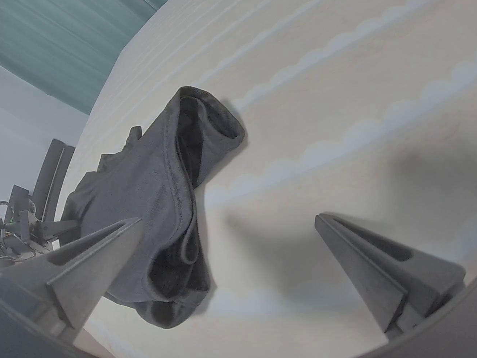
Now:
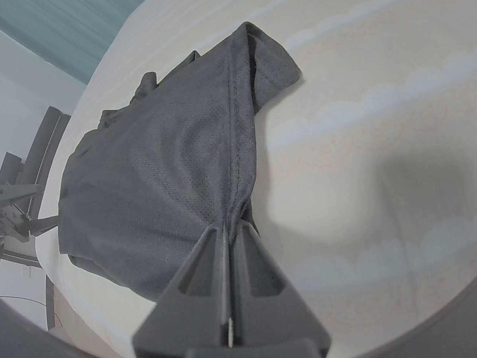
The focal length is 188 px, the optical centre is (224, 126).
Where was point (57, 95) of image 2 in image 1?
[61, 128]
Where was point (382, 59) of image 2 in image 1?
[284, 132]
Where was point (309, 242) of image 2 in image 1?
[217, 274]
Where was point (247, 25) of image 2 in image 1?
[188, 101]
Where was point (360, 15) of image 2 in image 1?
[279, 82]
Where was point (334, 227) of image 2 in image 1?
[231, 266]
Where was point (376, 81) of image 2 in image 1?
[274, 154]
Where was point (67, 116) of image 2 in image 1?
[71, 148]
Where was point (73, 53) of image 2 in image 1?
[73, 86]
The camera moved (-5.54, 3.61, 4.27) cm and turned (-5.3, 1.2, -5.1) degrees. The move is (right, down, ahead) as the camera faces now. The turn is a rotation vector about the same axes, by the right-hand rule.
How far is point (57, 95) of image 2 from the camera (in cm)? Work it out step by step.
In image 1: (61, 128)
Lens distortion: too large to triangulate
Depth ≈ 165.2 cm
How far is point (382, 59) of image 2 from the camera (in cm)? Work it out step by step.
In image 1: (284, 132)
Lens distortion: too large to triangulate
Depth ≈ 9.0 cm
